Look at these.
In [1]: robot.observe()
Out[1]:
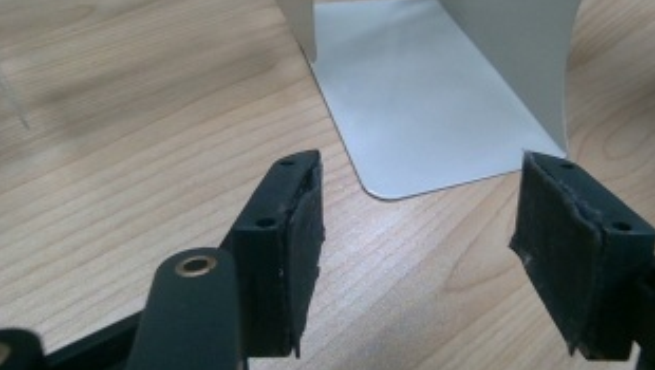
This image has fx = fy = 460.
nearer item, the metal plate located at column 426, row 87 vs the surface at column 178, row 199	the surface at column 178, row 199
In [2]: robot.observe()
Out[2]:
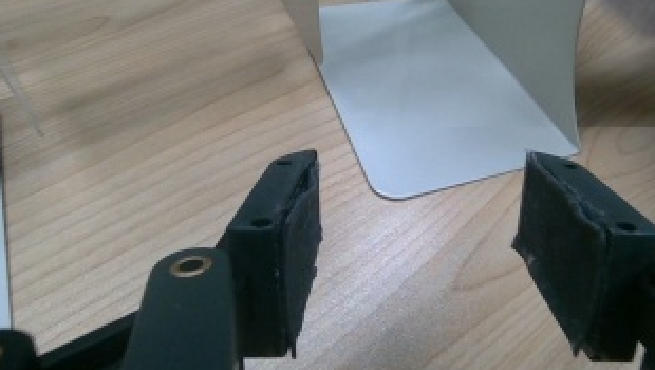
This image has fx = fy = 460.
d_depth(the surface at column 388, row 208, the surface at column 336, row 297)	0.8 in
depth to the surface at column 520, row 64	7.9 in
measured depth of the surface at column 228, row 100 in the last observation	7.9 in
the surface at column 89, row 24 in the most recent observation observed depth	9.6 in
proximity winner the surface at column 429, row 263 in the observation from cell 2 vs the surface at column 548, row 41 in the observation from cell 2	the surface at column 429, row 263 in the observation from cell 2
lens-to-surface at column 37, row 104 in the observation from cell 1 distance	7.6 in
